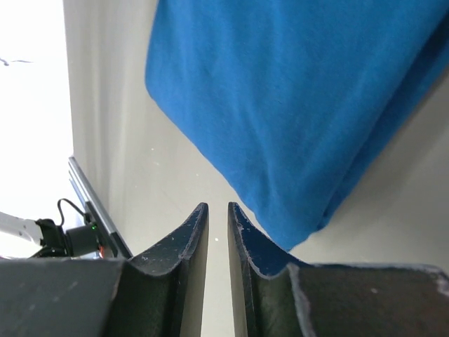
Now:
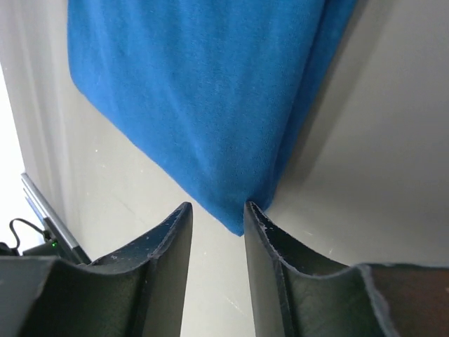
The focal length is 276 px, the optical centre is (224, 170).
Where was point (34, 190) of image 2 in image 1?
[80, 174]
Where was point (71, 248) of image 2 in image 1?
[109, 233]
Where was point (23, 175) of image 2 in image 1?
[70, 158]
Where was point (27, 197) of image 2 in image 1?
[71, 179]
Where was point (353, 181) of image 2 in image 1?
[417, 218]
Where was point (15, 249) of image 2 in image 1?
[60, 227]
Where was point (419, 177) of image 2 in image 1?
out of view
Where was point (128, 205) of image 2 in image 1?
[177, 203]
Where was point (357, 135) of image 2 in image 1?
[427, 179]
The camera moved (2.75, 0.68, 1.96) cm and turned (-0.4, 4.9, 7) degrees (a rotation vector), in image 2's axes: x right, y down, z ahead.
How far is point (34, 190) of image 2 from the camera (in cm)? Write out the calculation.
Same point in image 1: (80, 174)
Lens distortion: small
With the camera's turn undone = (80, 174) rotated by (0.4, -4.9, -7) degrees = (50, 192)
Parallax in x = 50 − 34 = 16 px
Pixels from centre = 50 − 224 = -174 px
Depth = (focal length × move right − pixels from centre × move ahead) / parallax = (276 × 2.75 − (-174) × 1.96) / 16 = (759 − (-341.04)) / 16 = 1100.04 / 16 = 68.8 cm
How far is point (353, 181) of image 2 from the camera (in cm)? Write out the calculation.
Same point in image 1: (417, 218)
Lens distortion: small
With the camera's turn undone = (417, 218) rotated by (0.4, -4.9, -7) degrees = (388, 192)
Parallax in x = 388 − 353 = 35 px
Pixels from centre = 388 − 224 = 164 px
Depth = (focal length × move right − pixels from centre × move ahead) / parallax = (276 × 2.75 − 164 × 1.96) / 35 = (759 − 321.44) / 35 = 437.56 / 35 = 12.5 cm
